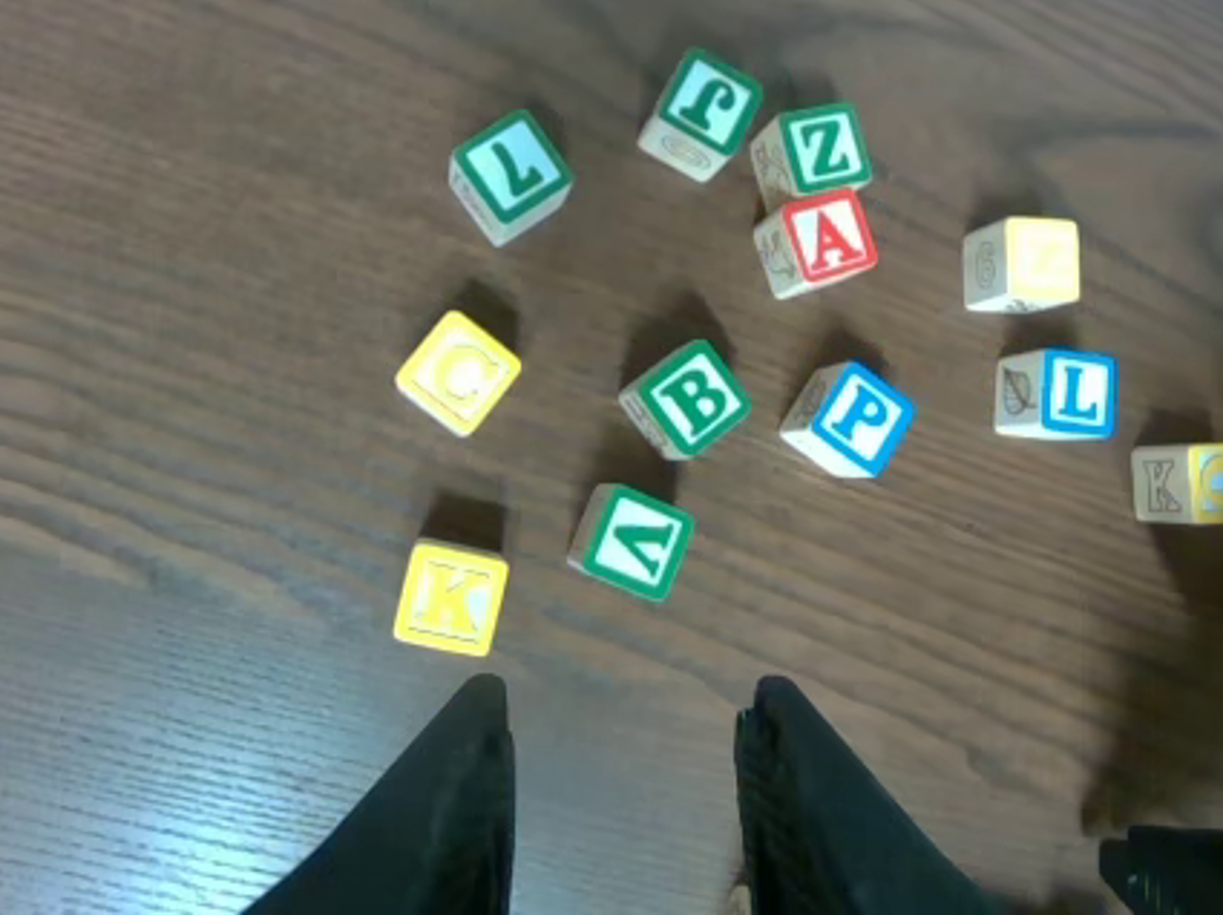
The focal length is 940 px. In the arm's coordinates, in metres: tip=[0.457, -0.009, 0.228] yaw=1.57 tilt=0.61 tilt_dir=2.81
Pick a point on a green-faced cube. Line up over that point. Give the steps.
Green-faced cube: pixel (507, 171)
Going straight down, the gripper lands at: (471, 575)
Offset right in the picture ≈ 0.007 m
Offset up in the picture ≈ 0.130 m
Picture right, in the arm's axes = (cos(yaw), sin(yaw)) = (cos(1.57), sin(1.57)) = (0.001, 1.000)
Picture up, in the arm's axes = (-sin(yaw), cos(yaw)) = (-1.000, 0.001)
Move = offset right × picture right + offset up × picture up = 0.007 × (0.001, 1.000) + 0.130 × (-1.000, 0.001) = (-0.130, 0.007) m
Target = tip + move = (0.457, -0.009) + (-0.130, 0.007) = (0.327, -0.002) m
Length of the move = √((-0.130)² + 0.007²) = 0.130 m
Lined up before moving (within 0.02 m)? 0.130 ≥ 0.02, so no
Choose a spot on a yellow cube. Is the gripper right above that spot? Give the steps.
Yellow cube: pixel (456, 378)
Going straight down, the gripper lands at: (471, 575)
Offset right in the picture ≈ -0.007 m
Offset up in the picture ≈ 0.062 m
Picture right, in the arm's axes = (cos(yaw), sin(yaw)) = (cos(1.57), sin(1.57)) = (0.001, 1.000)
Picture up, in the arm's axes = (-sin(yaw), cos(yaw)) = (-1.000, 0.001)
Move = offset right × picture right + offset up × picture up = -0.007 × (0.001, 1.000) + 0.062 × (-1.000, 0.001) = (-0.062, -0.007) m
Target = tip + move = (0.457, -0.009) + (-0.062, -0.007) = (0.395, -0.016) m
Length of the move = √((-0.062)² + (-0.007)²) = 0.062 m
Lined up (within 0.02 m)? 0.062 ≥ 0.02, so no
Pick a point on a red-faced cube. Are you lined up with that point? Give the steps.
Red-faced cube: pixel (815, 240)
Going straight down, the gripper lands at: (471, 575)
Offset right in the picture ≈ 0.114 m
Offset up in the picture ≈ 0.115 m
Picture right, in the arm's axes = (cos(yaw), sin(yaw)) = (cos(1.57), sin(1.57)) = (0.001, 1.000)
Picture up, in the arm's axes = (-sin(yaw), cos(yaw)) = (-1.000, 0.001)
Move = offset right × picture right + offset up × picture up = 0.114 × (0.001, 1.000) + 0.115 × (-1.000, 0.001) = (-0.115, 0.114) m
Target = tip + move = (0.457, -0.009) + (-0.115, 0.114) = (0.342, 0.105) m
Length of the move = √((-0.115)² + 0.114²) = 0.162 m
Lined up (within 0.02 m)? 0.162 ≥ 0.02, so no
